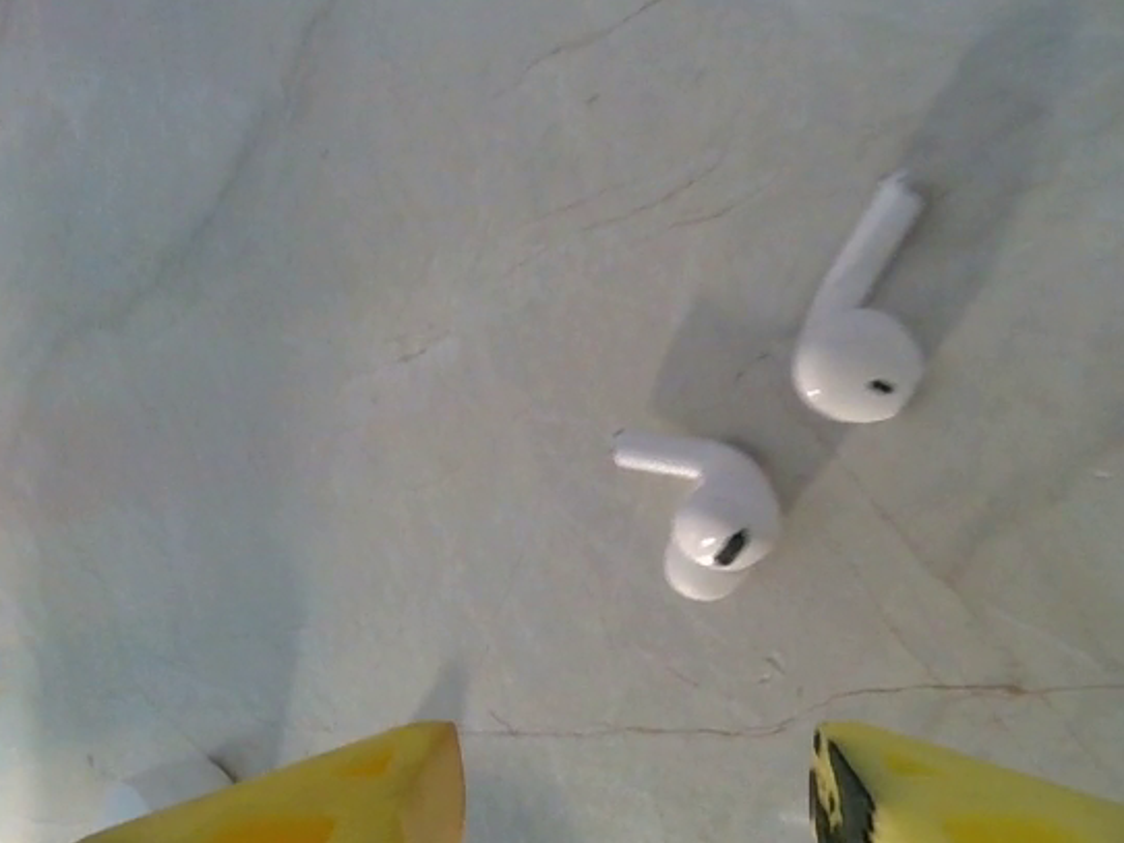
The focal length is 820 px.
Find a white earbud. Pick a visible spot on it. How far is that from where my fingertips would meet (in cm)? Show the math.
Where the fingertips would meet: at (634, 763), depth ≈ 9.3 cm
White earbud: at (860, 365), depth ≈ 10.7 cm
Forward = object depth - fingertip depth = 10.7 - 9.3 = 1.4 cm
Right of the fingertips ≈ 3.0 cm
Down from the fingertips ≈ -4.7 cm
Total distance = √(forward² + right² + down²) = √(1.4² + 3.0² + (-4.7)²) = 5.7 cm
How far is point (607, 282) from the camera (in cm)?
14.0
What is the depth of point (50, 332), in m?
0.276
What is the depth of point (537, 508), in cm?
15.5
